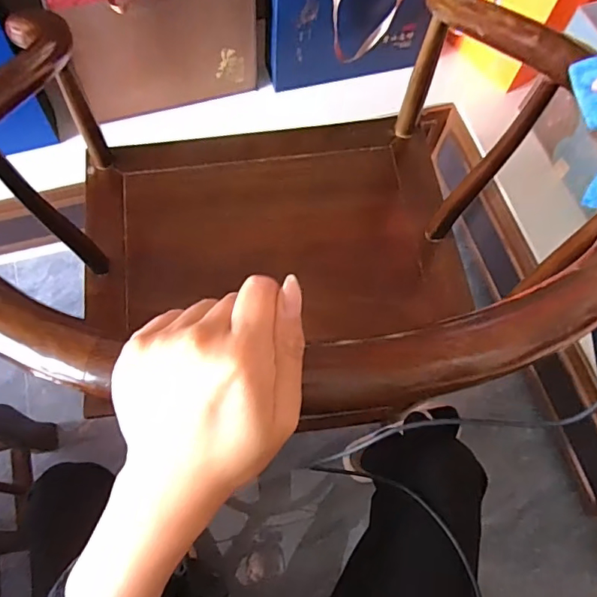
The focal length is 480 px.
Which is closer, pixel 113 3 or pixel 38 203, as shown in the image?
pixel 38 203

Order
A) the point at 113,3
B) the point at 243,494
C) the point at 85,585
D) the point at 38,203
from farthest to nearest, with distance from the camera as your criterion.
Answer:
the point at 243,494 > the point at 113,3 > the point at 38,203 > the point at 85,585

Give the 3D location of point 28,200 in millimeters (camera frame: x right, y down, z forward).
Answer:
(-313, -109, 534)

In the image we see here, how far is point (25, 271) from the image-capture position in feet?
3.745

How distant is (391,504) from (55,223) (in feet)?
1.750

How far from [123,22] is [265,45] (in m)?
0.350

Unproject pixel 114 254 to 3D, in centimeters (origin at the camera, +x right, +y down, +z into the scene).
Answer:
(-27.9, -6.1, 69.9)

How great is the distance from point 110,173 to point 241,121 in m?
0.470

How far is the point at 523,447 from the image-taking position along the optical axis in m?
1.034

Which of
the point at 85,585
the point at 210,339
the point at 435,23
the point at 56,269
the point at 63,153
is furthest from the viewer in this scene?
the point at 56,269

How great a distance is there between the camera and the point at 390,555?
52.3 centimetres

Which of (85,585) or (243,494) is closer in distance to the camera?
(85,585)

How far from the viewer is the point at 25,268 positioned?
1152mm

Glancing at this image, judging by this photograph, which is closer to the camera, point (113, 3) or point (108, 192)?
point (108, 192)

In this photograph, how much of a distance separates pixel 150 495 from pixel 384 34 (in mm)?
1141

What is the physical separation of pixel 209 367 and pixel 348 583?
435 millimetres

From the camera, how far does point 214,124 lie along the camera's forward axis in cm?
114.5

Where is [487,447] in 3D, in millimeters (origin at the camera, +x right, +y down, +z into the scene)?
(403, 333, 1046)

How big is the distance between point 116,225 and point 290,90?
647 mm

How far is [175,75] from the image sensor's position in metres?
1.086

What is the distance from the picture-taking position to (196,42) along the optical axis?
3.415ft

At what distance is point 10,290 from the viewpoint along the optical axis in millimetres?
276

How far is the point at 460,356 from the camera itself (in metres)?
0.247
